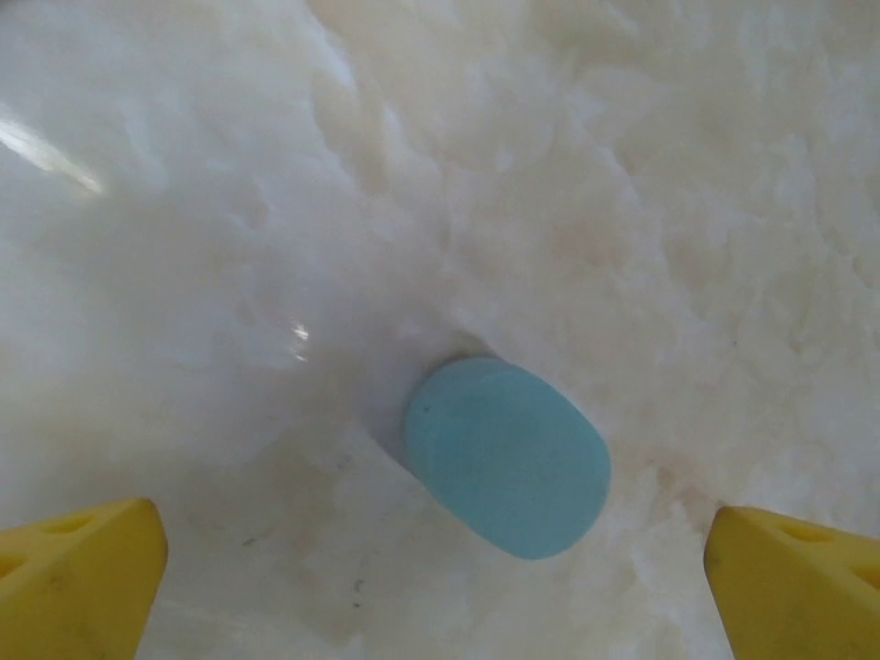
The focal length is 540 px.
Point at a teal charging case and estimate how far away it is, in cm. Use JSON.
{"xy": [506, 454], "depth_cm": 13.1}
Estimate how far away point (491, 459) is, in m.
0.130
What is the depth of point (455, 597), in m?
0.164
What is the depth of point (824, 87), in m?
0.191
